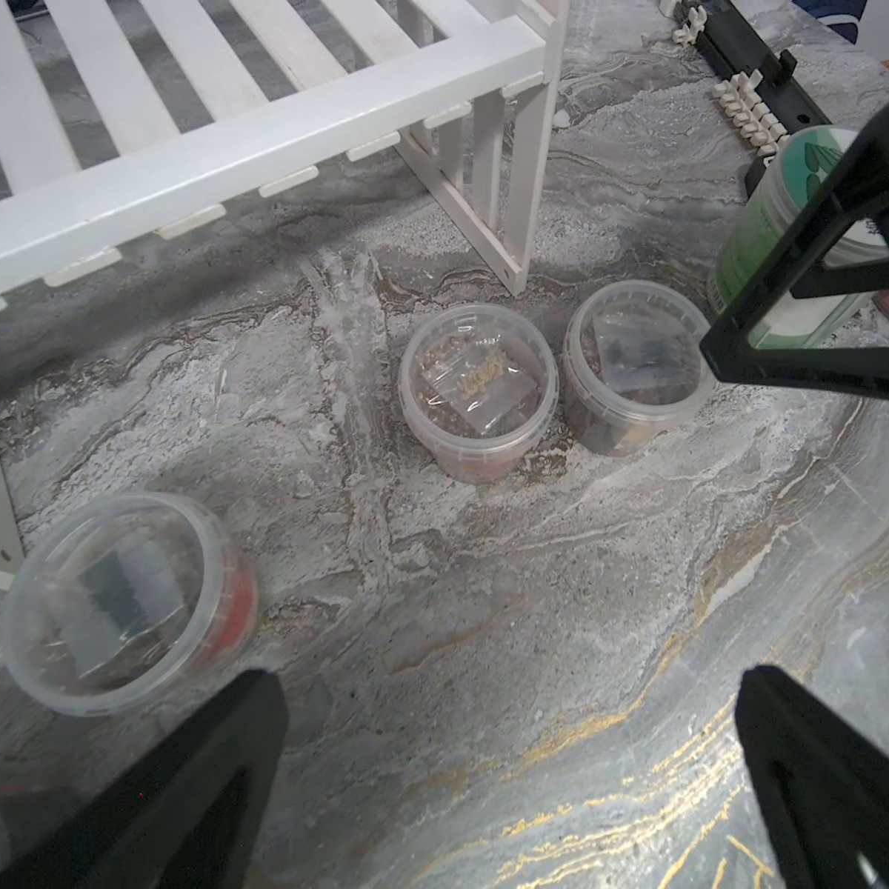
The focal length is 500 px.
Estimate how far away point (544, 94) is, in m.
0.21
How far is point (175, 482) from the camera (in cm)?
24.8
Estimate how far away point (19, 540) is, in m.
0.23
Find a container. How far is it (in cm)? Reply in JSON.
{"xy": [130, 613], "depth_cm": 17.1}
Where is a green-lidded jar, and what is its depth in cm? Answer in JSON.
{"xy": [786, 195], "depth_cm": 24.6}
